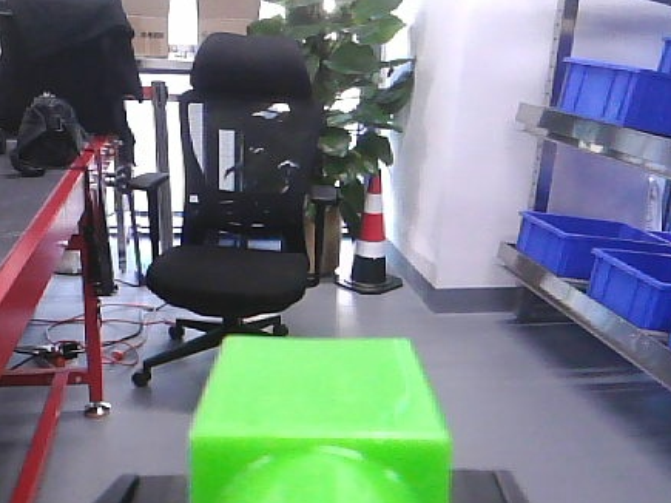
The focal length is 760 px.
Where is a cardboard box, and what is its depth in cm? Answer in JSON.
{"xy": [229, 8], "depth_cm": 297.5}
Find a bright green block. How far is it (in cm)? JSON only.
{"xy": [321, 438], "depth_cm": 8.7}
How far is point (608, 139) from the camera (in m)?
2.190
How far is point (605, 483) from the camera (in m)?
1.993
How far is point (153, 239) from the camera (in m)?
2.403
